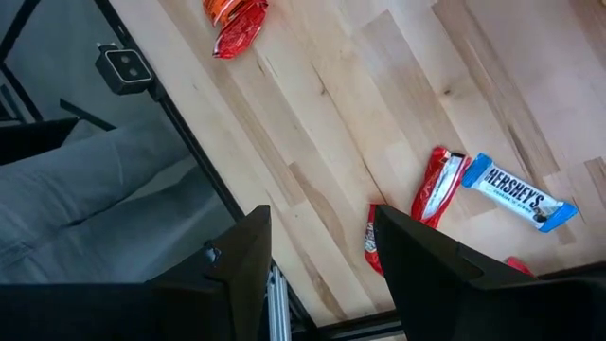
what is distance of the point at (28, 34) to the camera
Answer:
168.0 cm.
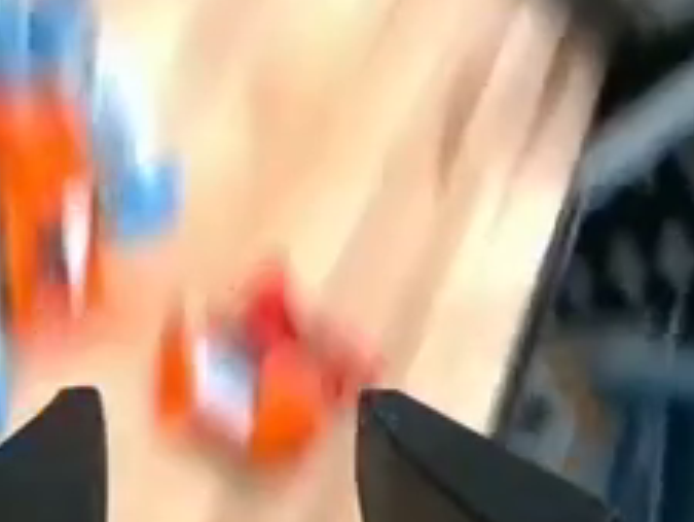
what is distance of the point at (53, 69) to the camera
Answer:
37.0 cm.
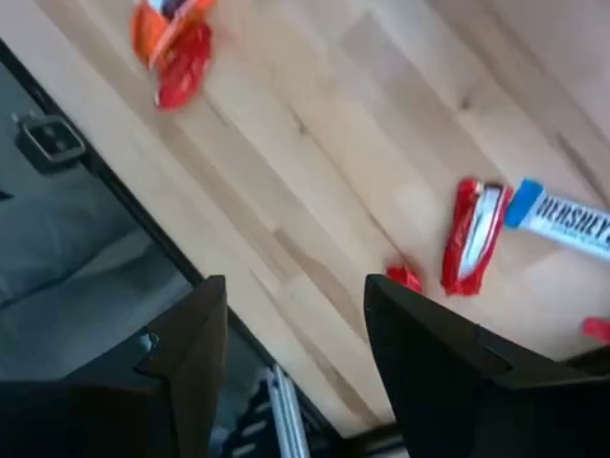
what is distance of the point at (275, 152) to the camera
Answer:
34.7 cm.
